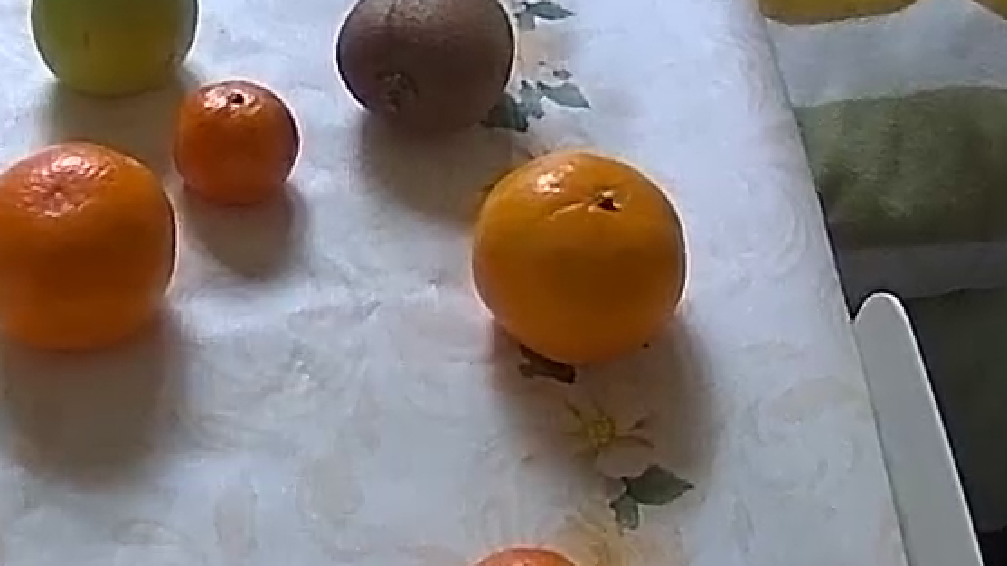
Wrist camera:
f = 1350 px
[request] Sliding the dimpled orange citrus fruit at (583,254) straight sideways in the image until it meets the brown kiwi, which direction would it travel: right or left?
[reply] Left
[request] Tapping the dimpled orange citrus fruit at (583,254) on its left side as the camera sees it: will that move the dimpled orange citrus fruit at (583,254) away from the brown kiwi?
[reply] Yes
